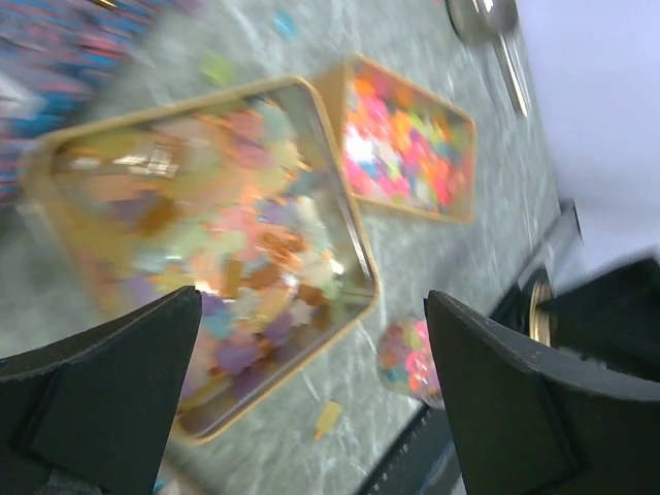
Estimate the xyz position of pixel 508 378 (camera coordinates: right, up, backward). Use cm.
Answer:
(3.7, -2.6, -8.2)

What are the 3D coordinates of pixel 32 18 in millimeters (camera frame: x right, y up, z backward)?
(-164, 129, -222)

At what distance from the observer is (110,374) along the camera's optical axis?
89 millimetres

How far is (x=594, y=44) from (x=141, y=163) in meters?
0.69

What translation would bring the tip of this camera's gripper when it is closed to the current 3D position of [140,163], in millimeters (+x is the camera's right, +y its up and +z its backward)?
(-108, 70, -94)

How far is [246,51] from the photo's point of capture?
311 mm

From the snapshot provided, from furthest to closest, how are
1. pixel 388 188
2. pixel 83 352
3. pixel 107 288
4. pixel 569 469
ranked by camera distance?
pixel 388 188 → pixel 107 288 → pixel 83 352 → pixel 569 469

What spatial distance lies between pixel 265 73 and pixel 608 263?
2.550 feet

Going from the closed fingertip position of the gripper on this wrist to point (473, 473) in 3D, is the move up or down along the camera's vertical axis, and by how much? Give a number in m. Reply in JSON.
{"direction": "down", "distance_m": 0.039}

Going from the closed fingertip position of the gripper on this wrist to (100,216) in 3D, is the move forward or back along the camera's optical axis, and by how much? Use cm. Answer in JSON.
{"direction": "forward", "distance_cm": 8.2}

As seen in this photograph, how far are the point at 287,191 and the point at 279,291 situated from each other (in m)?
0.08

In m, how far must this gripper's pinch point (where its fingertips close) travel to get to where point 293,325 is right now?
0.18

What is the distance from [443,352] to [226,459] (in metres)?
0.24

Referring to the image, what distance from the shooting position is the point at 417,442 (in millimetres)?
449

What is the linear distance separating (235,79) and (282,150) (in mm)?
63

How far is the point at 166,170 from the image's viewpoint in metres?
0.26

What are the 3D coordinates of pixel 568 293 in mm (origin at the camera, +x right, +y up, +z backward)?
(182, -33, -304)

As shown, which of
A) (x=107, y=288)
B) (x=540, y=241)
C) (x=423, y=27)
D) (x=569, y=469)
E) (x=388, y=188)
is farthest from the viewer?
(x=540, y=241)

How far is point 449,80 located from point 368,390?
37.5 centimetres

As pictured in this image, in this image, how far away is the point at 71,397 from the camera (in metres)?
0.08

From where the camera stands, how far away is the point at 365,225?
1.299 feet

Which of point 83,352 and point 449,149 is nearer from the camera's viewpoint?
point 83,352

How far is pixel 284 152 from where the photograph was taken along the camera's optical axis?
0.31m

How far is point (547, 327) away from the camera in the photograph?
313mm

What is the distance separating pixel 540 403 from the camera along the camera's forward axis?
0.07 m

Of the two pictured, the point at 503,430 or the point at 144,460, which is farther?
the point at 144,460

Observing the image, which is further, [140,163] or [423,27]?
[423,27]
